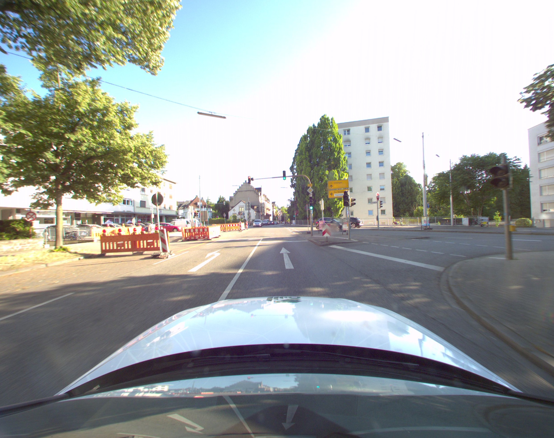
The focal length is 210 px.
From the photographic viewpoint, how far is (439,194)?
3015cm

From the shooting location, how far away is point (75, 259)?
985cm

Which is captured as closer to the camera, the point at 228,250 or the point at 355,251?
the point at 355,251

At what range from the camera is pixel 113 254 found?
11.9 m

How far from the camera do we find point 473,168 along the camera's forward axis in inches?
1029

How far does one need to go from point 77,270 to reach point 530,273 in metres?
13.8

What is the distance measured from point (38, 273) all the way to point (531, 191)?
59.7 metres

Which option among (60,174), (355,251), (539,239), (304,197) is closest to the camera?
(355,251)

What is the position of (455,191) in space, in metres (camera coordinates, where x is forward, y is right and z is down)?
(26.96, 22.71, -3.35)

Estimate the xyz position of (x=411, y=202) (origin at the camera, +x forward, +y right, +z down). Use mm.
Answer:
(71182, 45009, -5120)

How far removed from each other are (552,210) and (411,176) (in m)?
43.6

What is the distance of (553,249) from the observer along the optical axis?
9027mm

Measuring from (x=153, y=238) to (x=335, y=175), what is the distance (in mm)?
35932

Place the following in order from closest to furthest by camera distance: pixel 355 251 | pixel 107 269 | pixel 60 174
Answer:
pixel 107 269 → pixel 355 251 → pixel 60 174

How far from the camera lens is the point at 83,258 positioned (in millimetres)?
10269

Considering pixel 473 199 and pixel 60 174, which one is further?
pixel 473 199

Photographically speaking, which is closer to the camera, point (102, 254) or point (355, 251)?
point (355, 251)

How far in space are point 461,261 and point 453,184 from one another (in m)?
26.3

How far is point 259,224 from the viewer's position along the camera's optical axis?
142 ft

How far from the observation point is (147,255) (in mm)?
10493

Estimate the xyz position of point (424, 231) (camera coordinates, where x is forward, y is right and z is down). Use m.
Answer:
(18.95, 13.13, 1.29)

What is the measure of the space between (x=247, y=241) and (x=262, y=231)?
10.8 m

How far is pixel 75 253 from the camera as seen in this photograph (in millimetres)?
10746
